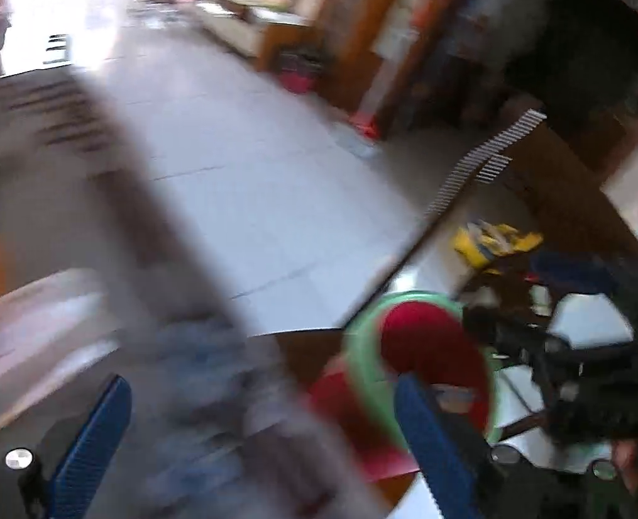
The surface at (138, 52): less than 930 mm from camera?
no

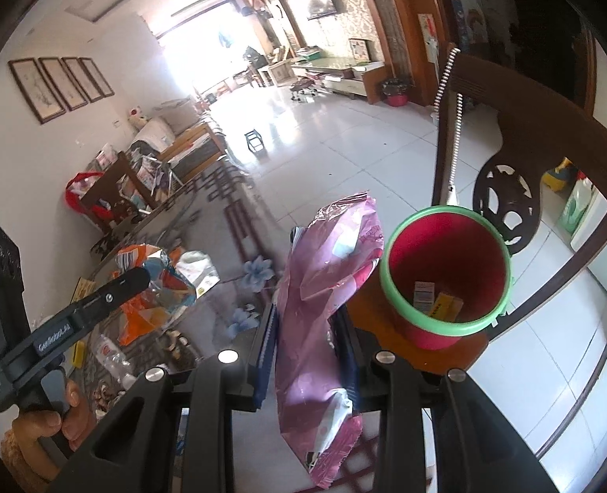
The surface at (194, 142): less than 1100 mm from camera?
no

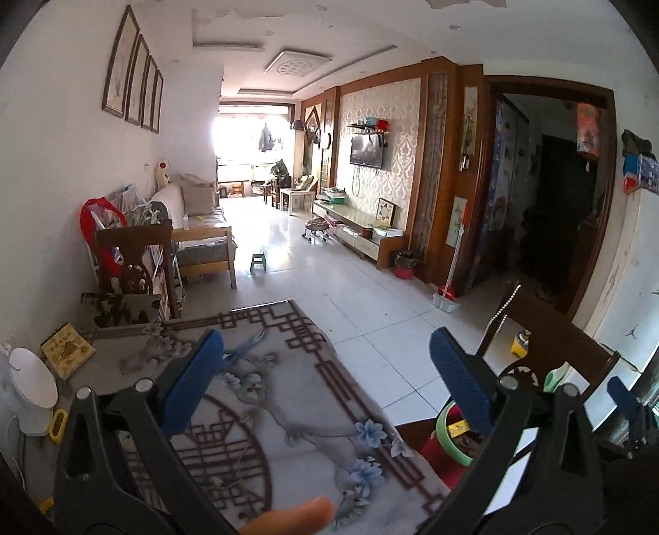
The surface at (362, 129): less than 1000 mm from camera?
no

